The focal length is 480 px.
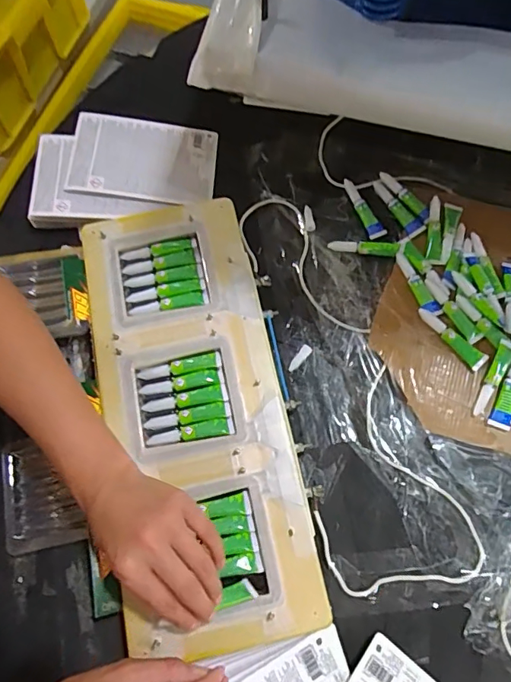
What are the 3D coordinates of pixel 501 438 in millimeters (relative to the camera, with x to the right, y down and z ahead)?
(240, 95, 472)

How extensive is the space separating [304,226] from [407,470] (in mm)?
287

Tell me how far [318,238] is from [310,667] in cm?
41.8

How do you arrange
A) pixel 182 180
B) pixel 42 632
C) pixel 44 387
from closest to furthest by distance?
1. pixel 44 387
2. pixel 42 632
3. pixel 182 180

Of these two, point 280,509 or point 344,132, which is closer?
point 280,509

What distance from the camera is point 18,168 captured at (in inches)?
34.29

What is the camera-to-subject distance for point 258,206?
0.576 meters

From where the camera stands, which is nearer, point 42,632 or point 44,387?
point 44,387

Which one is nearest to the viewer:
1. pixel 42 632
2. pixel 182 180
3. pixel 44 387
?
pixel 44 387

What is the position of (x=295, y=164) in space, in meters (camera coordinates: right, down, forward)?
(0.049, -0.217, 0.596)

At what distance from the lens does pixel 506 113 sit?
0.424 metres

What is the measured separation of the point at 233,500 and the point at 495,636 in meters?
0.255

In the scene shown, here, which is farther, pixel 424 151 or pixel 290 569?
pixel 424 151

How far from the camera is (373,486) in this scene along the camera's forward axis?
1.529 feet

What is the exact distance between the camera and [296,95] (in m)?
0.463

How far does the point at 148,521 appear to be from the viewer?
1.148 feet

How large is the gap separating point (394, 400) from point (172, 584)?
273 millimetres

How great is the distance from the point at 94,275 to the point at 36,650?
35.1 cm

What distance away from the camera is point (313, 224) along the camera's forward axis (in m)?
0.555

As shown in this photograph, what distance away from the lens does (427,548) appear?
1.459 ft

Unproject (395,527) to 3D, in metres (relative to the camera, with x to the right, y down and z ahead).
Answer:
(0.131, 0.174, 0.453)

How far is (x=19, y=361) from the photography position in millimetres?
384

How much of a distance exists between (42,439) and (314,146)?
461 millimetres
